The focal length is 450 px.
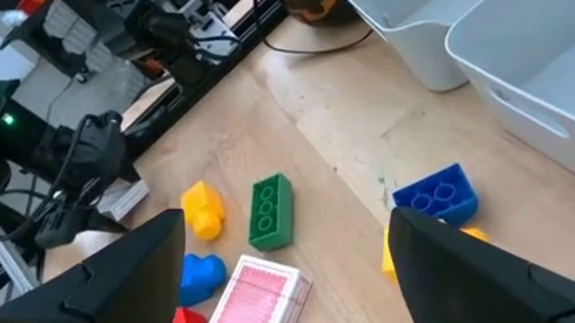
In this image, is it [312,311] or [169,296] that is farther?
[312,311]

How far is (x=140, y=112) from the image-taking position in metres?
0.73

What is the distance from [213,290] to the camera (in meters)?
0.39

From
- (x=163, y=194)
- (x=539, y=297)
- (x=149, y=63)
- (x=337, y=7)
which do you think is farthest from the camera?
(x=149, y=63)

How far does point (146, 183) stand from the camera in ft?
1.95

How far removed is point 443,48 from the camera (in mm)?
335

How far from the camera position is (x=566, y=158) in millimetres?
267

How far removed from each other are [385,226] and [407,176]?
0.142 ft

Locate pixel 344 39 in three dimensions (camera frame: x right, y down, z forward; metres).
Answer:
(0.063, -0.139, 0.511)

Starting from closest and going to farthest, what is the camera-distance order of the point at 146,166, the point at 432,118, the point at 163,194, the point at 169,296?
the point at 169,296 → the point at 432,118 → the point at 163,194 → the point at 146,166

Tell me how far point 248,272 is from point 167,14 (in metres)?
0.39

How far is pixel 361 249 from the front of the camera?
335 mm

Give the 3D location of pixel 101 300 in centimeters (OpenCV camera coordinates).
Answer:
(-2.6, 1.9, 6.0)

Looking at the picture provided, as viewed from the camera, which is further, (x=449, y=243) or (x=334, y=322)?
(x=334, y=322)

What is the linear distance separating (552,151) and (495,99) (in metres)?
0.04

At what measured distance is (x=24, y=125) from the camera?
0.43 meters

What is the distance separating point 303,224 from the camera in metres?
0.38

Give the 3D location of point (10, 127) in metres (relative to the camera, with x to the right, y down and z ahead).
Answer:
(-0.279, -0.035, 0.419)

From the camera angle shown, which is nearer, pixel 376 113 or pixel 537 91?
pixel 537 91

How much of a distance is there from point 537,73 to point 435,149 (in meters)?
0.09

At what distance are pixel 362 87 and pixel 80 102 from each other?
3894 mm

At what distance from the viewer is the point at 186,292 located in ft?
1.25

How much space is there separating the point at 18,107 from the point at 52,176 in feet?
0.26
